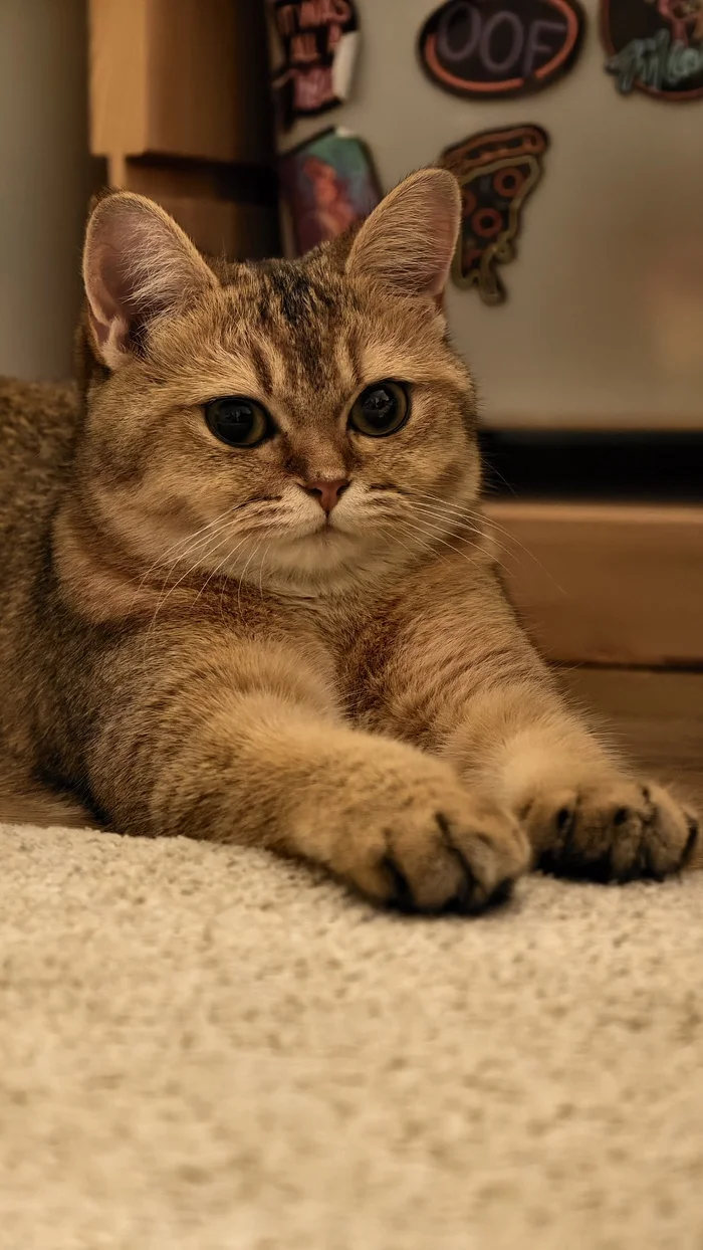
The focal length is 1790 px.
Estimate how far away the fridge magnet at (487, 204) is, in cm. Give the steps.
Edge pixels: (536, 125), (484, 303)
Real size: about 7.4 cm
Size in the image = sqrt((536 - 484)^2 + (303 - 125)^2) = 185 px
Depth = focal length * real size / size in the image = 1790 * 7.4 / 185 = 71.6 cm
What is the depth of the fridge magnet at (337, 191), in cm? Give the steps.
Edge pixels: (285, 207), (374, 162)
Real size: about 4.2 cm
Size in the image = sqrt((374 - 285)^2 + (207 - 162)^2) = 100 px
Depth = focal length * real size / size in the image = 1790 * 4.2 / 100 = 75.2 cm
